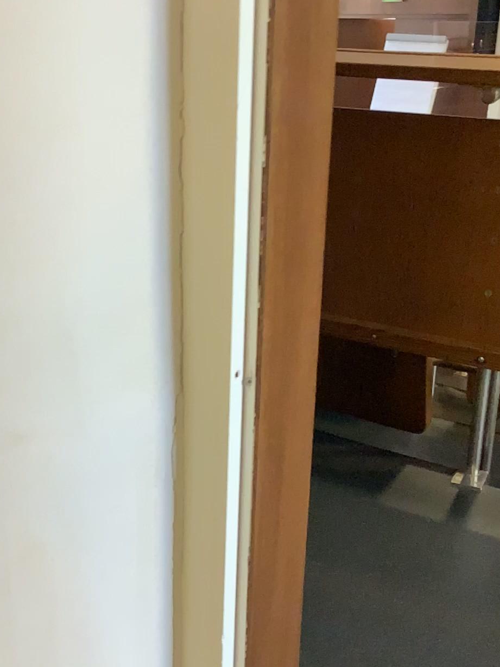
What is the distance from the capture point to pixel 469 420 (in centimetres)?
180

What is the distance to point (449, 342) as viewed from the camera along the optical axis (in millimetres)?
1618

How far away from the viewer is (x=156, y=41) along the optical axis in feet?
2.11

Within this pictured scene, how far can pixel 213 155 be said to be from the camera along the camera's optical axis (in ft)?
2.18

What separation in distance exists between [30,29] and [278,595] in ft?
1.88

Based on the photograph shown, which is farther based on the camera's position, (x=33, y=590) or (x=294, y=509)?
(x=294, y=509)

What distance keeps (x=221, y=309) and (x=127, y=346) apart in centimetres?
8

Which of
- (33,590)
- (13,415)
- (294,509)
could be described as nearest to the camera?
(13,415)

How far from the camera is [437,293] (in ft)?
5.28

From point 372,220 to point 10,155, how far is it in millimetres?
1111

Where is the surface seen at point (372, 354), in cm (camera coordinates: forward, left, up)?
(187, -27, -5)

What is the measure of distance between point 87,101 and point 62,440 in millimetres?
259

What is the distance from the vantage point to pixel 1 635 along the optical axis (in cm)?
71

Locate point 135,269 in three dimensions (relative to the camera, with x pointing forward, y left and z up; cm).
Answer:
(68, 9, 5)

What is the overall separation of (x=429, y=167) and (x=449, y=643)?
802mm

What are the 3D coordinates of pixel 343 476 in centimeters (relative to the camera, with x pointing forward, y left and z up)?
(168, -18, -28)

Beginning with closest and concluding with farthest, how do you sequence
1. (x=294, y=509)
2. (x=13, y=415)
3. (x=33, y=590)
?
(x=13, y=415), (x=33, y=590), (x=294, y=509)

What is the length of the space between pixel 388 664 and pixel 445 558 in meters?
0.30

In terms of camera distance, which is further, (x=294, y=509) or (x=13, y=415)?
(x=294, y=509)

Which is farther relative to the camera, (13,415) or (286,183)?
(286,183)

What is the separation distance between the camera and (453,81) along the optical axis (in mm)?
1395

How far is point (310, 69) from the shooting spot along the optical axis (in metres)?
0.69

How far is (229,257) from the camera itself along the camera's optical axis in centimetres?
69
